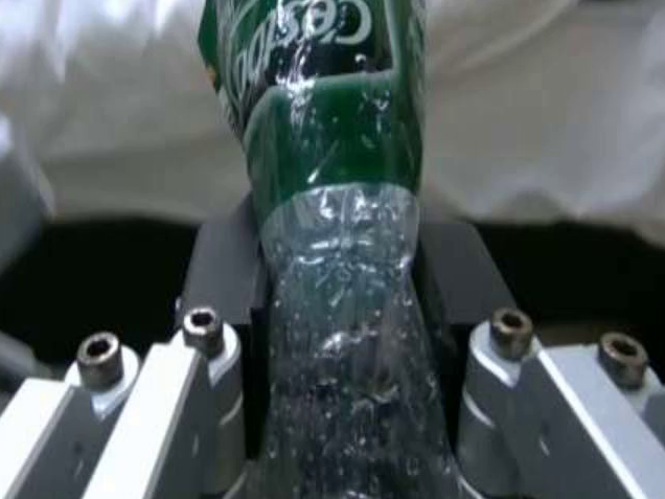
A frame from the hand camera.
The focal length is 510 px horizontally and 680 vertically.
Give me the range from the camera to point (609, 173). 64.8 cm
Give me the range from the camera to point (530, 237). 66.5 cm
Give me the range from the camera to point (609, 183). 64.8 cm
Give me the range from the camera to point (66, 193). 43.0 cm
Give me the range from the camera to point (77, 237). 47.8 cm
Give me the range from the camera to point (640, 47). 64.8 cm
